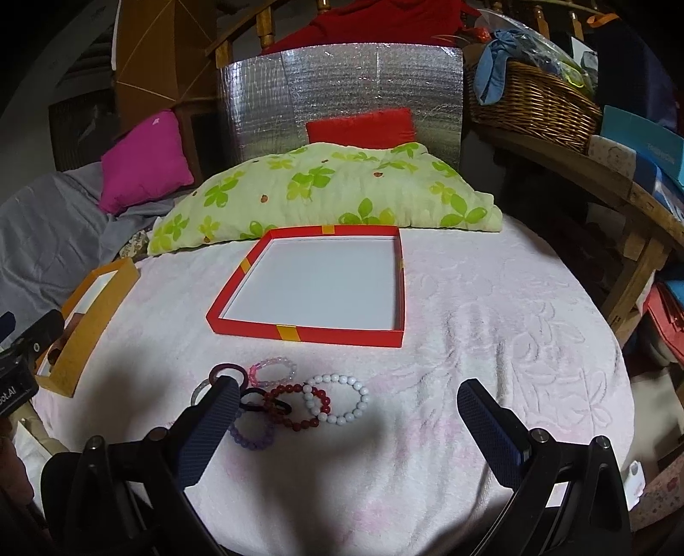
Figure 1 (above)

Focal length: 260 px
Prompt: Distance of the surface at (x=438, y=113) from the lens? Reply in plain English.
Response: Around 78.4 cm.

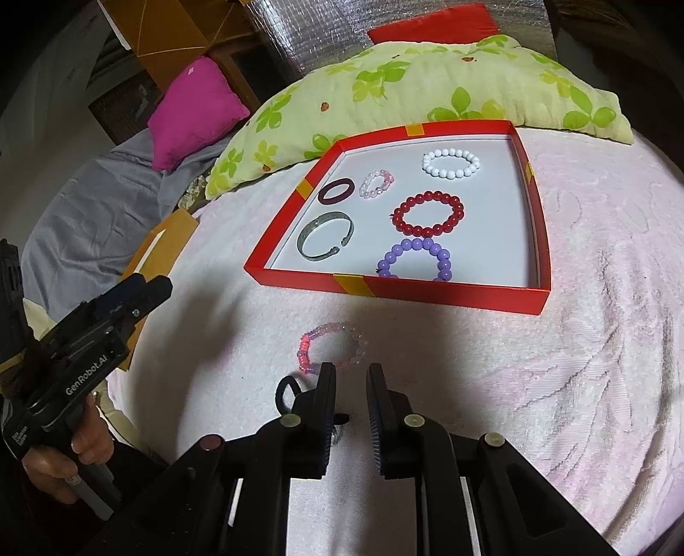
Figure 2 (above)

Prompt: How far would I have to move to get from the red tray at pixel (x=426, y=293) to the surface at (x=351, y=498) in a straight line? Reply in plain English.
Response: About 14.6 cm.

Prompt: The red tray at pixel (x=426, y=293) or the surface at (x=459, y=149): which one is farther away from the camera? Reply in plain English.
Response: I'd go with the surface at (x=459, y=149).

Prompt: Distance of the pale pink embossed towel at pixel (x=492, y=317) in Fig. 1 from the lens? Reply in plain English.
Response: The pale pink embossed towel at pixel (x=492, y=317) in Fig. 1 sits about 34.2 cm away.

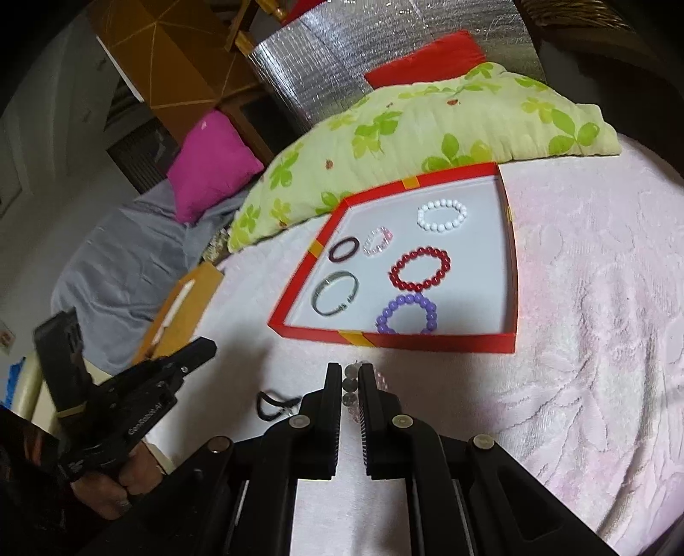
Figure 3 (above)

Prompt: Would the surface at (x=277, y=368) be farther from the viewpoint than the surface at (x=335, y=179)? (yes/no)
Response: no

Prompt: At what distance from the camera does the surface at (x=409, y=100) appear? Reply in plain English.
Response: I'd say 40.2 cm.

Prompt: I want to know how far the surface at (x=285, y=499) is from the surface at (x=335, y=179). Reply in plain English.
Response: approx 48.0 cm

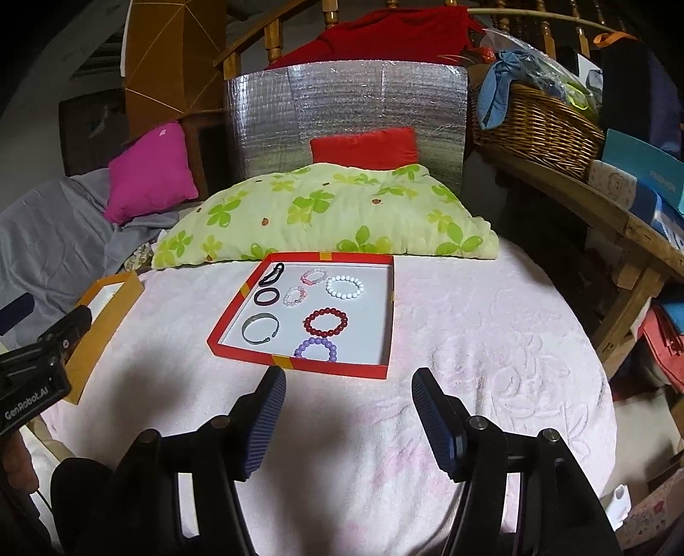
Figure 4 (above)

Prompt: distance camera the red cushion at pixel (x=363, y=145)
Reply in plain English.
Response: That's 87.8 cm.

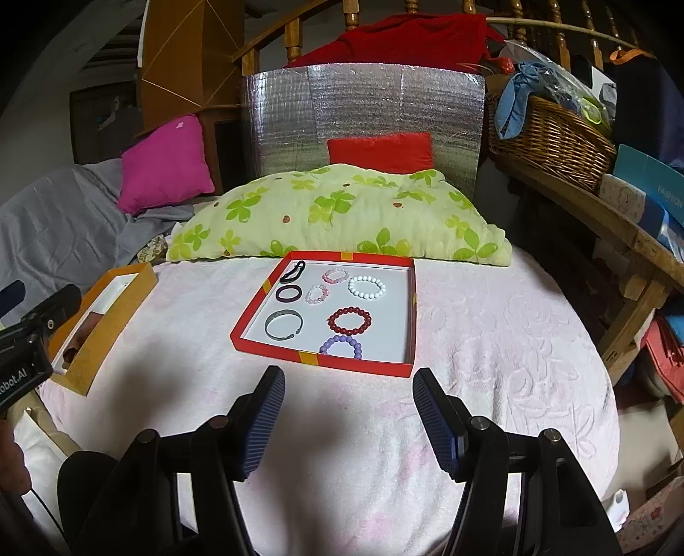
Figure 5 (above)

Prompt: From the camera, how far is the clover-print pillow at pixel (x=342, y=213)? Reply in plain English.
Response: Its depth is about 56.9 cm.

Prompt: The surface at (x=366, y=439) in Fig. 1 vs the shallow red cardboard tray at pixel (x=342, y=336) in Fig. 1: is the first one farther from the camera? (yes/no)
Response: no

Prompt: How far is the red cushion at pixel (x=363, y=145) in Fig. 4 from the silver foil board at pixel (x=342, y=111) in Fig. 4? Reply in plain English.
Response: About 18.1 cm, straight-line.

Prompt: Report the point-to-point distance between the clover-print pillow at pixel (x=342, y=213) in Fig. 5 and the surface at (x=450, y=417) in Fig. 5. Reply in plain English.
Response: Somewhere around 54.7 cm.

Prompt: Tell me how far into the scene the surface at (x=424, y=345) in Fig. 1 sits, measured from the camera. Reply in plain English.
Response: The surface at (x=424, y=345) in Fig. 1 sits about 31.1 cm away.

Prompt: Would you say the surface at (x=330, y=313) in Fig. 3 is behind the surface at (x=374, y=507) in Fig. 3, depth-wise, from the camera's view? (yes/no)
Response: yes

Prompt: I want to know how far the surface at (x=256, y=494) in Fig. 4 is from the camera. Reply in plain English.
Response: Around 21.8 cm.

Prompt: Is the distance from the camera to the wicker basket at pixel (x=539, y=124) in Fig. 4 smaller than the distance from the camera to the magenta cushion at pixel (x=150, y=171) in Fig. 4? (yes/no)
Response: yes

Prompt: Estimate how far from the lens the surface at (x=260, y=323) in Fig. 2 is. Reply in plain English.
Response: It's roughly 24.9 cm from the lens.

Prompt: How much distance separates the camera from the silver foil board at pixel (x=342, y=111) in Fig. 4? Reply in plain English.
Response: I'd estimate 84.4 cm.

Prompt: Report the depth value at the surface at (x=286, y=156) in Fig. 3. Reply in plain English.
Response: Roughly 53.6 cm.

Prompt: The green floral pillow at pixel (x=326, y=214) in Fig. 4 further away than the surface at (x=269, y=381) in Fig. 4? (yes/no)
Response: yes

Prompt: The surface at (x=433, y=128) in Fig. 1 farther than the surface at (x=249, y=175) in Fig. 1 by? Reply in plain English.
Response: That's about 26.8 cm.

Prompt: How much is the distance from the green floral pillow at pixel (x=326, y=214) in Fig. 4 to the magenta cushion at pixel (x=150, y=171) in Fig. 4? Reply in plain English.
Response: About 71.0 cm.

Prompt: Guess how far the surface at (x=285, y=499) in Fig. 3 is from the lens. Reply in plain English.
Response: 4.9 cm from the camera.

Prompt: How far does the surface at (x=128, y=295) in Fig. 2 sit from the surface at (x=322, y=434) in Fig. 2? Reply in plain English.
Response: Best guess: 15.6 cm.

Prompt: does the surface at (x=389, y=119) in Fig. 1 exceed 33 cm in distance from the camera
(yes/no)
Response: yes

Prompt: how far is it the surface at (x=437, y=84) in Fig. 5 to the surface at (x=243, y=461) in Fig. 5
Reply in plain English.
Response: About 114.8 cm, straight-line.

